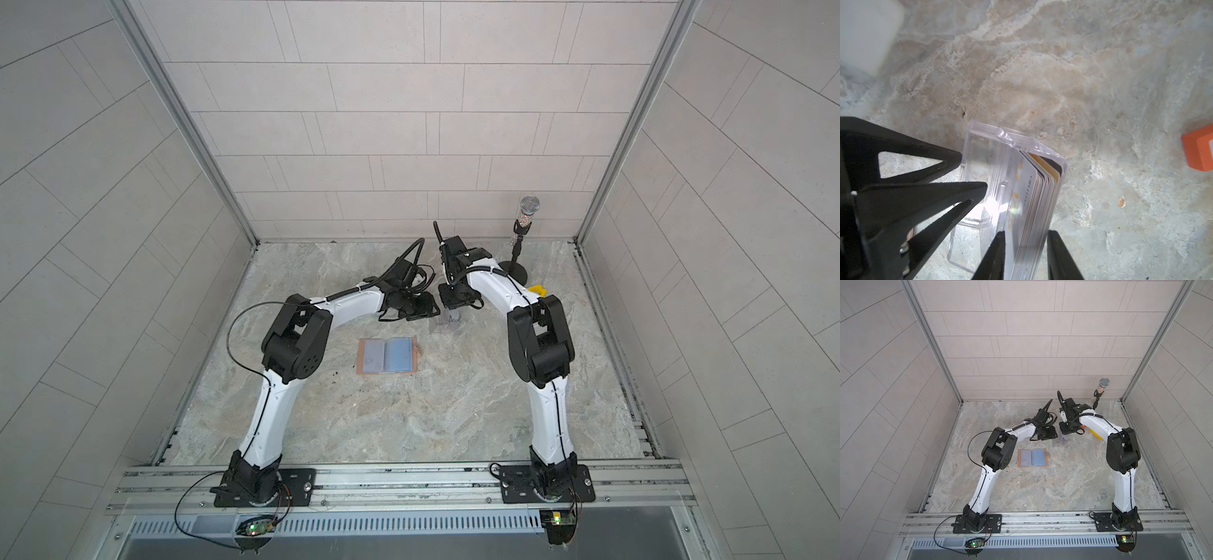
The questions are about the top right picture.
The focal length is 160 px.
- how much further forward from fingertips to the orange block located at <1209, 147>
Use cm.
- 5.6 cm from the fingertips.
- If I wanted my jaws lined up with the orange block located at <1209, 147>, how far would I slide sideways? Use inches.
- Something like 6.1 in to the right.
